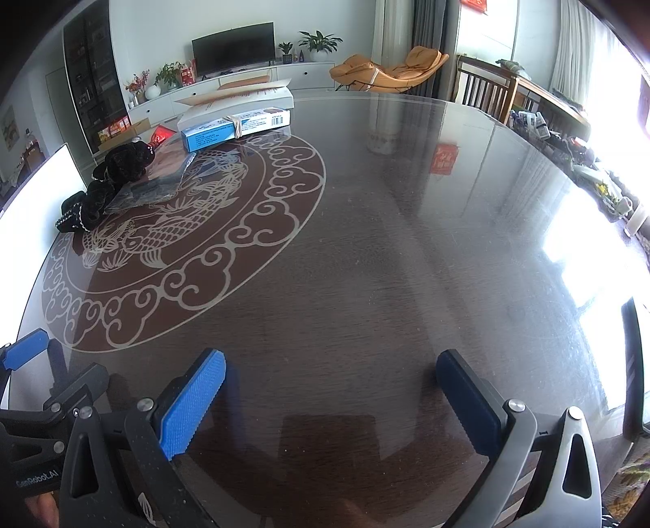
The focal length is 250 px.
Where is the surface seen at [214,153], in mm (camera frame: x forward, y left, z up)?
(250, 136, 150)

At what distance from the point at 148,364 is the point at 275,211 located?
0.14 meters

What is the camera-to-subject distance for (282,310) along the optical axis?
0.13m

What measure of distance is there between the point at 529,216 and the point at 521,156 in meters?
0.21

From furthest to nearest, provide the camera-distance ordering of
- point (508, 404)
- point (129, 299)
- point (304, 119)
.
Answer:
point (304, 119)
point (129, 299)
point (508, 404)

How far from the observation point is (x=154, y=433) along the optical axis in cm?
5.1

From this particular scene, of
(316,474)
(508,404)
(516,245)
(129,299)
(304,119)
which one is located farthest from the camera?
(304,119)

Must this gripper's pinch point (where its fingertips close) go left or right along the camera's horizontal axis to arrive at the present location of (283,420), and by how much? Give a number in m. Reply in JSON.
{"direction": "left", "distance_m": 0.021}

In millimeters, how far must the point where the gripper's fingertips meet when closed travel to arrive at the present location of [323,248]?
62

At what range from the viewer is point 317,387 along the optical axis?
4.21 inches

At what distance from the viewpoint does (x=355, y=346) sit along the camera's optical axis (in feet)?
0.39

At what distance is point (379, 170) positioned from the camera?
21.5 cm

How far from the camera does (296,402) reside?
103mm

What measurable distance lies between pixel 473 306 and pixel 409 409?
0.07 metres

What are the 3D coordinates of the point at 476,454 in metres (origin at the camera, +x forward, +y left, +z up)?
(0.082, -0.071, -0.084)

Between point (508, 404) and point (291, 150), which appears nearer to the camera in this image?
point (508, 404)

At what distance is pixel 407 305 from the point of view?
5.20 inches

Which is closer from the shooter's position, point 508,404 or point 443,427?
point 508,404

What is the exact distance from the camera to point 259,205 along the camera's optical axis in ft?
0.60

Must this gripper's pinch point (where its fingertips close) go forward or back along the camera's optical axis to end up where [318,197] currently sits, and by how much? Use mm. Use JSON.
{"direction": "forward", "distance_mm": 59}

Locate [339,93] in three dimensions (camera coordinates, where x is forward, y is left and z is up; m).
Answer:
(0.421, -0.023, 0.389)

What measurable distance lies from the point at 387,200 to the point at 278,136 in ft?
0.58

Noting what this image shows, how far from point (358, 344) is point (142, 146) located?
297mm

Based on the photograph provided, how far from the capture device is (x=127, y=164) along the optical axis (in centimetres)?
17.8

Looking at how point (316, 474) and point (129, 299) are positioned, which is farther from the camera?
point (129, 299)

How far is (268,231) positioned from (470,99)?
2385 mm

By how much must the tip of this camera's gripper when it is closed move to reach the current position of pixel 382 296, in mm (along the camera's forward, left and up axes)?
(6, -29, 27)
